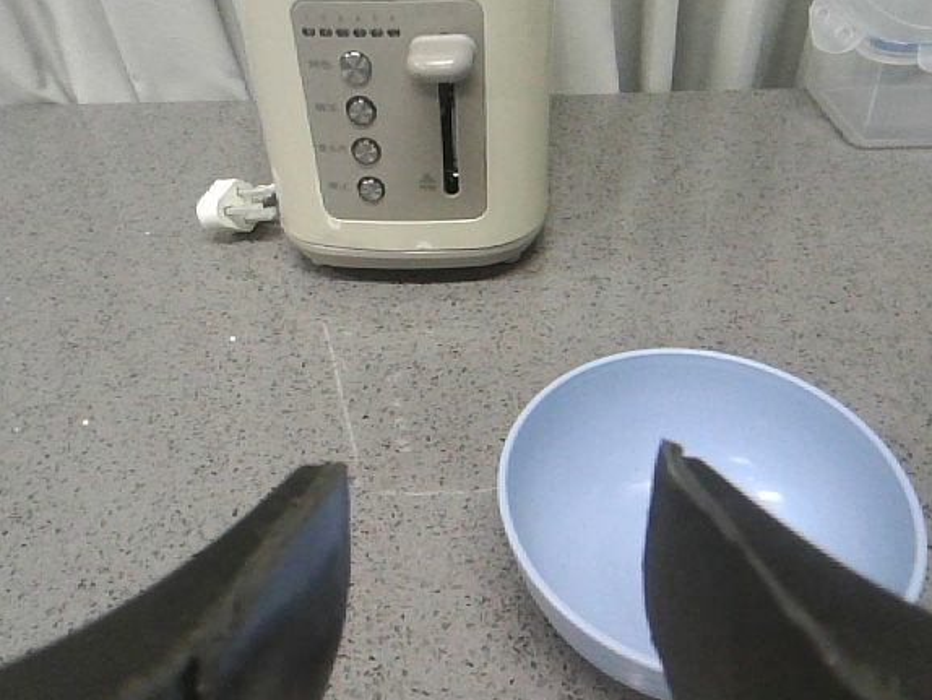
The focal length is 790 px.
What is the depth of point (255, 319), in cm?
41.8
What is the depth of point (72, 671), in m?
0.066
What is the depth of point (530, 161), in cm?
40.2
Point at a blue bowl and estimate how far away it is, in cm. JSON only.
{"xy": [577, 463], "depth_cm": 30.7}
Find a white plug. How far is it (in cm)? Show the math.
Position in the image: (234, 207)
Edge pixels: (197, 205), (263, 205)
Apparent size = 263 - 197 = 66 px
Physical size ≈ 3.6 cm
Depth = focal length * physical size / apparent size = 790 * 3.6 / 66 = 43.1 cm
